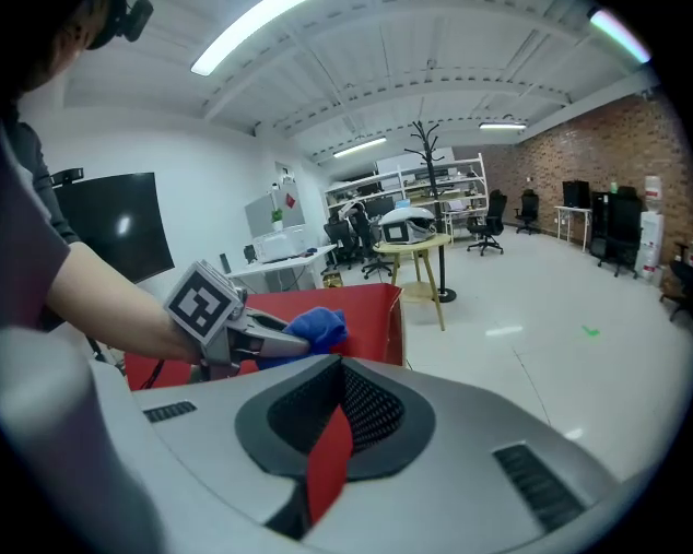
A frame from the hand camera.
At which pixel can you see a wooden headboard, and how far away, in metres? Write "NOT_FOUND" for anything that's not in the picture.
NOT_FOUND

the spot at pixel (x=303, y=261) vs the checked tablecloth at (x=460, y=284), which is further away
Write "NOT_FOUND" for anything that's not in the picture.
NOT_FOUND

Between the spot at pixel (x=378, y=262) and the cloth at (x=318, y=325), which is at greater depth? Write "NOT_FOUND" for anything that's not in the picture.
The spot at pixel (x=378, y=262)

